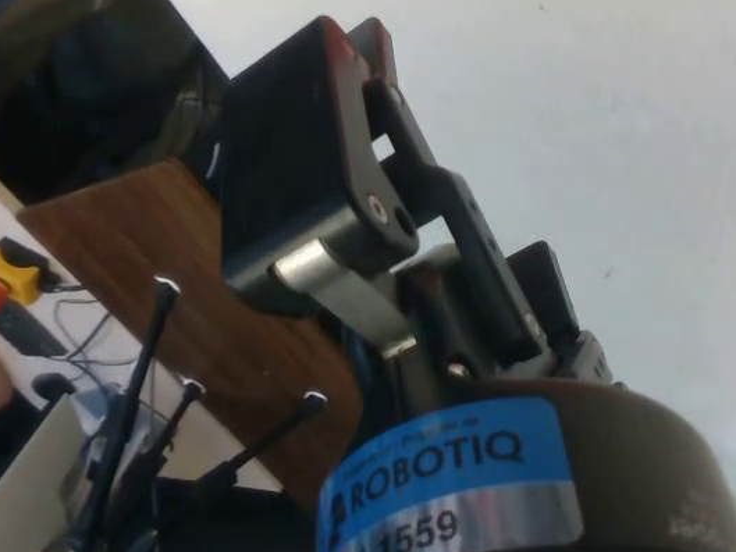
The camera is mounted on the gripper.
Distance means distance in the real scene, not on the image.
The straight-line distance between pixel x=162, y=104 and pixel x=141, y=173 is 1.03 m.
Pixel x=11, y=356 appears at a camera distance of 1.66 m.
In the real scene, pixel x=298, y=391 and pixel x=11, y=356 are separated by 0.77 m, point to point.
For pixel x=298, y=391 versus pixel x=241, y=490, closer to the camera is pixel x=298, y=391.
The vector from pixel x=340, y=452 to pixel x=306, y=417 has a length of 0.12 m.
The distance from the camera to pixel x=340, y=452 is 1.28 m.
Comparing pixel x=162, y=104 with pixel x=141, y=173, the nearer to the camera is pixel x=141, y=173.
